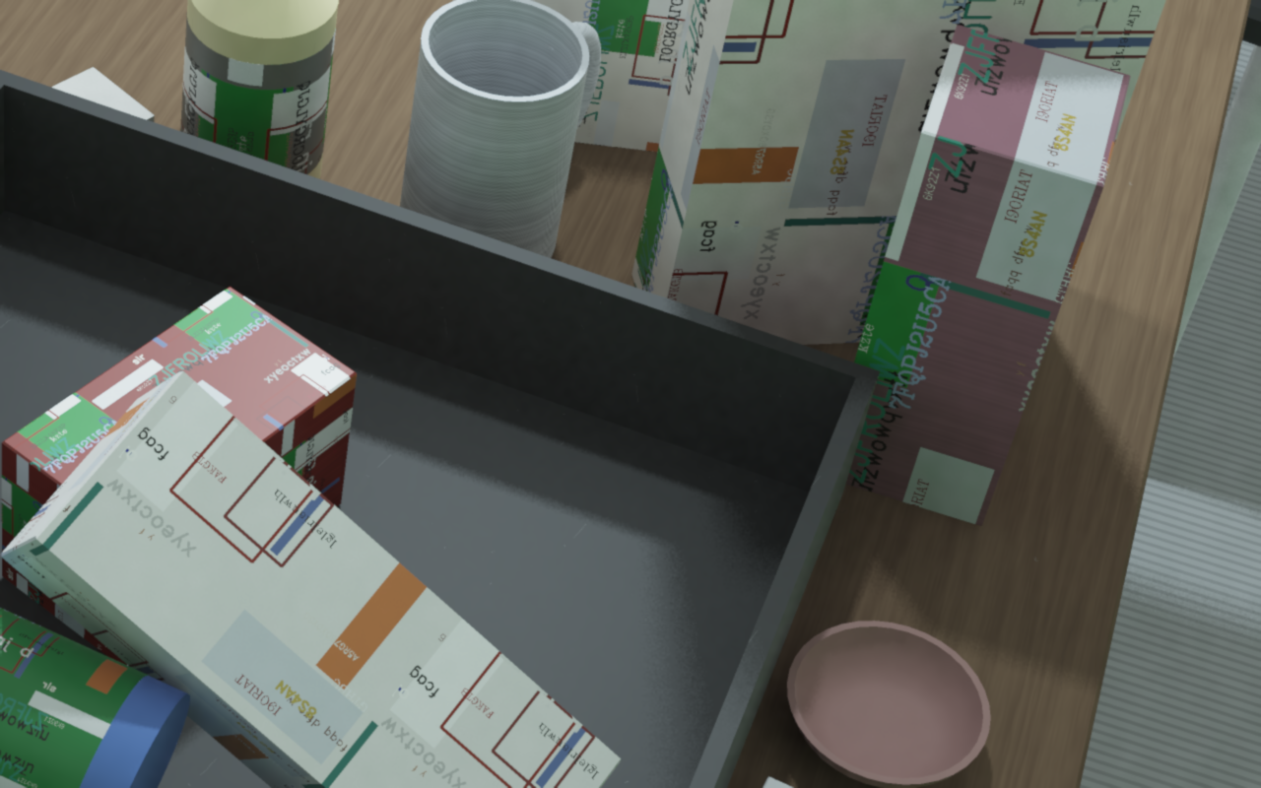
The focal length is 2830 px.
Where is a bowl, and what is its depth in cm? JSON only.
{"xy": [888, 704], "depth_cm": 113.1}
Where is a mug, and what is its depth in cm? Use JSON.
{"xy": [494, 138], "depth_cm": 121.2}
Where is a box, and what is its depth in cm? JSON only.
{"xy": [285, 617], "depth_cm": 94.0}
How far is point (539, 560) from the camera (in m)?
1.16
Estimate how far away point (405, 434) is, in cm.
119.7
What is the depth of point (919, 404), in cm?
117.7
